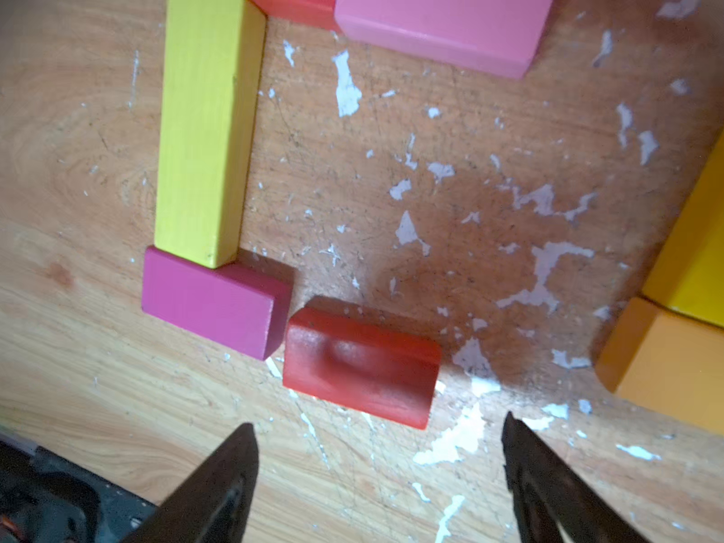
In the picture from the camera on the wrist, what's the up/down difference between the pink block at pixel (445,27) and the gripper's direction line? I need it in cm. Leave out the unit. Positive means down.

-10.6

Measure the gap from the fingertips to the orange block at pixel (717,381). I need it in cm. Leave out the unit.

10.2

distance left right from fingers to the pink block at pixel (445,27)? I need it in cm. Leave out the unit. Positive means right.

1.8

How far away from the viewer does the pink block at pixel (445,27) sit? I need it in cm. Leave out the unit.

8.8

